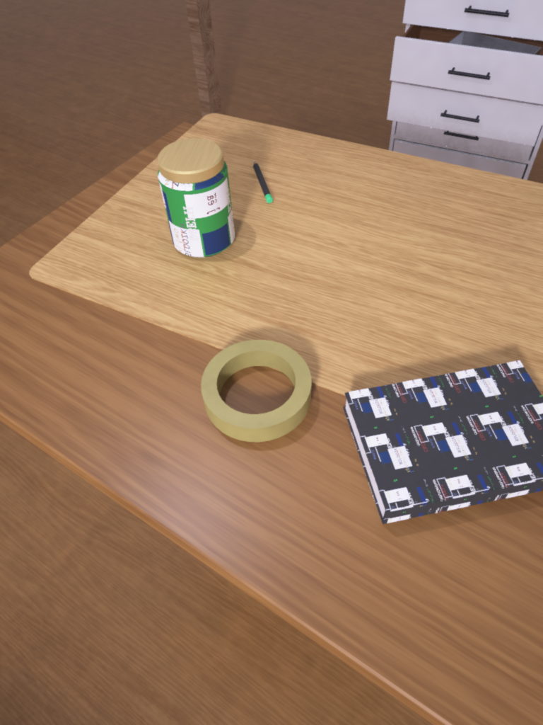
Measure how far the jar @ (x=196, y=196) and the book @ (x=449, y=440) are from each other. About 0.370 m.
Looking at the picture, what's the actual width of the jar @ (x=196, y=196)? About 0.077 m.
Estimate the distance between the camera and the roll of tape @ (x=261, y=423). It's roughly 0.487 m from the lens.
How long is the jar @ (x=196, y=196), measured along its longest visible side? 0.134 m, roughly.
